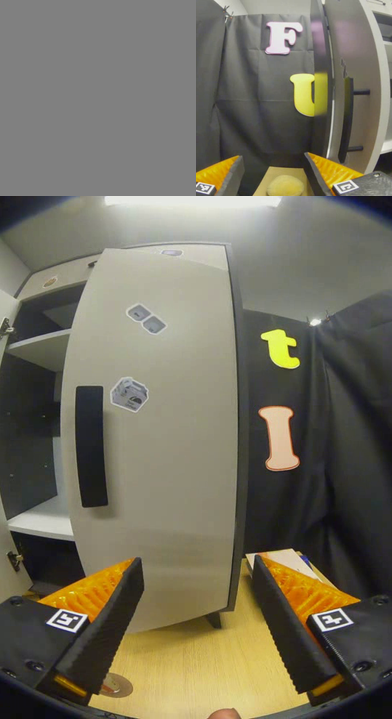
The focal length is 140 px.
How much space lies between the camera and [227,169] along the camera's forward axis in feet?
0.351

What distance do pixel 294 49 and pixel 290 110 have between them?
492 mm

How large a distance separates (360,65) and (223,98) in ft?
2.713

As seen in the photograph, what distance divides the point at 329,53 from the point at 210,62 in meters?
0.744

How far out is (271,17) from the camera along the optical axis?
3.165 ft

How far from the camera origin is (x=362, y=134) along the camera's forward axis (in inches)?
7.96

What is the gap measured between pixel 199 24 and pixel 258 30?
0.466m

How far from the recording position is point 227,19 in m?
0.892

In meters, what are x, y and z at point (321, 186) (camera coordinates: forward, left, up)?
(0.085, -0.024, -0.079)

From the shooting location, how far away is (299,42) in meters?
0.936

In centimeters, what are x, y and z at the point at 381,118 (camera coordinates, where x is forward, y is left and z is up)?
(15.6, -11.9, -3.4)

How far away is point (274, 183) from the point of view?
54.2cm

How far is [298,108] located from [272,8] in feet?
8.135

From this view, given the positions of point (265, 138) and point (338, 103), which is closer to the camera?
point (338, 103)

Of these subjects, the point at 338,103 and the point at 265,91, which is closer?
the point at 338,103

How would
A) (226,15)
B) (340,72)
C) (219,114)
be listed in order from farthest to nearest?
1. (226,15)
2. (219,114)
3. (340,72)

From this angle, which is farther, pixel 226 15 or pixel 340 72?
pixel 226 15

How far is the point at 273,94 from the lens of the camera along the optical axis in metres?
0.869

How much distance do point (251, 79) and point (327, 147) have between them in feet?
2.232

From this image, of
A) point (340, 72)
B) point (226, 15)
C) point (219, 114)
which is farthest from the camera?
point (226, 15)

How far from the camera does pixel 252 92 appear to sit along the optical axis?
2.793ft

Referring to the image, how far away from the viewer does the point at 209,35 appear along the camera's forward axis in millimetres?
701

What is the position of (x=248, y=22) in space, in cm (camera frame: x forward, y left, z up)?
(92.0, 35.7, 70.5)
